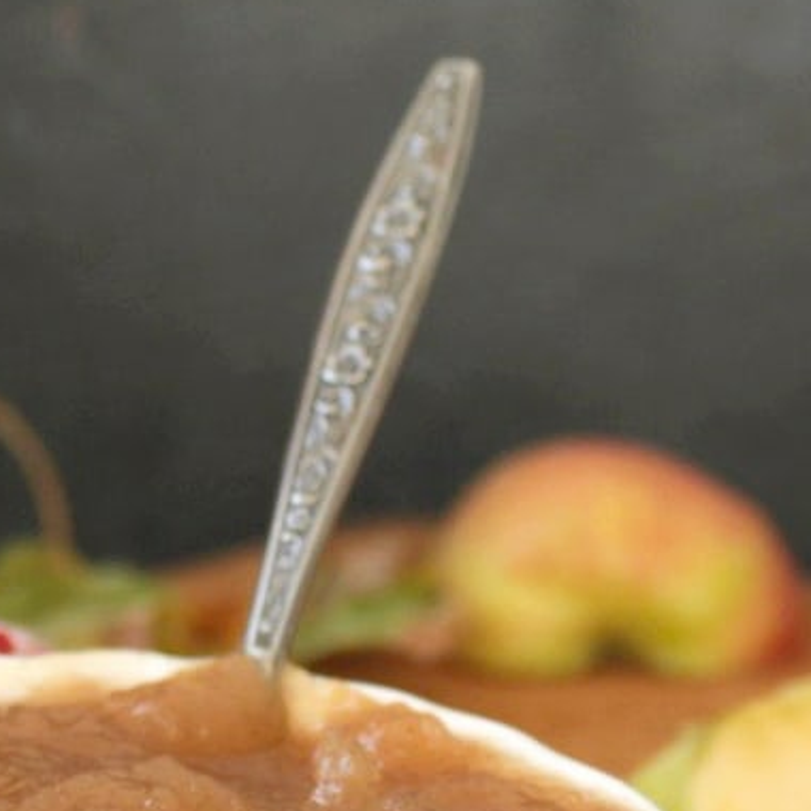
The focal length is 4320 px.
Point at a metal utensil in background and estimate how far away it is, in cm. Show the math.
Location: (363, 340)
Opposite edges: (257, 660), (462, 58)
Apparent size = sqrt((462 - 257)^2 + (660 - 58)^2) = 636 px
Actual size ≈ 7.5 cm
Distance from the camera = focal length * actual size / apparent size = 4320 * 7.5 / 636 = 50.9 cm
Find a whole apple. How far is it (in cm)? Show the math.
Location: (611, 564)
Opposite edges: (440, 547), (799, 585)
Apparent size = sqrt((799 - 440)^2 + (585 - 547)^2) = 361 px
Actual size ≈ 5.9 cm
Distance from the camera = focal length * actual size / apparent size = 4320 * 5.9 / 361 = 70.6 cm
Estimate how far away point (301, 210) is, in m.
0.836
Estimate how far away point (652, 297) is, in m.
0.839
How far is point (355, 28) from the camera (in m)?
0.822
